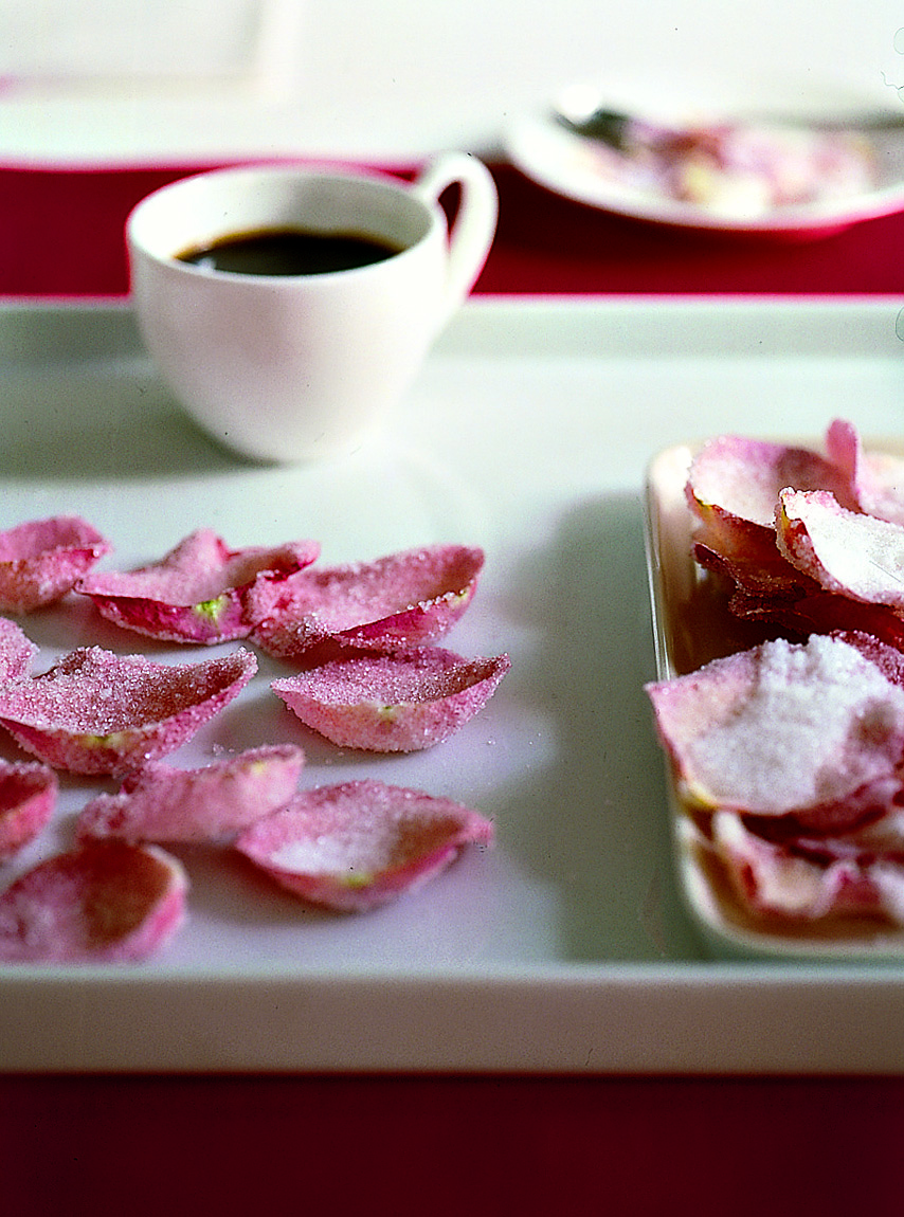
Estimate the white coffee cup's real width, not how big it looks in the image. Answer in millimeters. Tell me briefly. 74 millimeters
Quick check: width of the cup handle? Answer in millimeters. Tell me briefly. roughly 23 millimeters
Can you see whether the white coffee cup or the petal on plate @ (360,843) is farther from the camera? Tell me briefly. the white coffee cup
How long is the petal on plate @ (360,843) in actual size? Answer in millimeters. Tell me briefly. About 49 millimeters.
